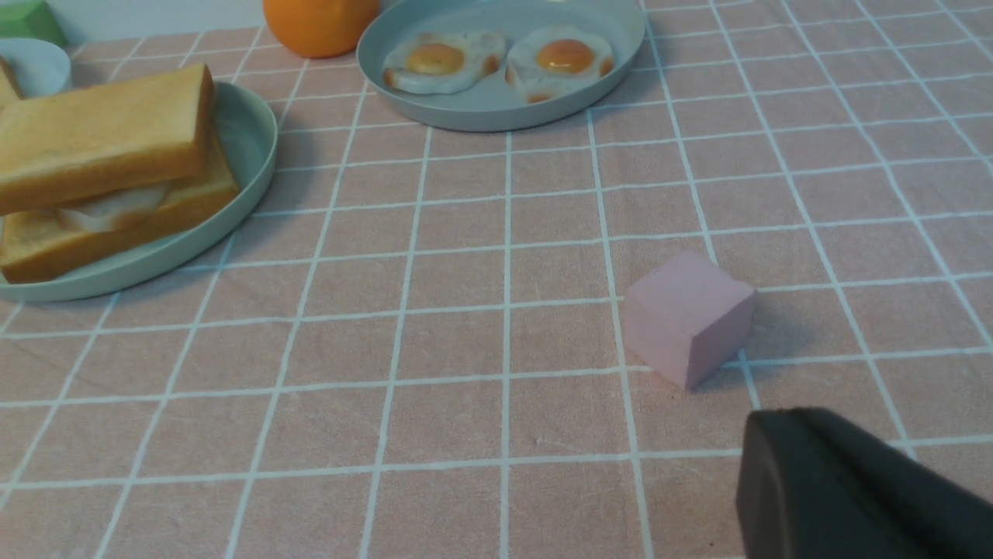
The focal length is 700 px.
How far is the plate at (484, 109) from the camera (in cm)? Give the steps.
Actual size ≈ 17.7 cm
Edge pixels: (359, 65), (631, 65)
Apparent size = 631 − 359 = 272 px
Depth = focal length × actual size / apparent size = 700 × 17.7 / 272 = 45.6 cm
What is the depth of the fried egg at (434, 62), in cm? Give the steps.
Actual size ≈ 8.0 cm
Edge pixels: (384, 64), (503, 61)
Apparent size = √((503 − 384)² + (64 − 61)²) = 119 px
Depth = focal length × actual size / apparent size = 700 × 8.0 / 119 = 47.1 cm
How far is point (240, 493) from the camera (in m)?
0.263
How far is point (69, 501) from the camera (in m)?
0.267
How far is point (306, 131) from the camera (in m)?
0.439
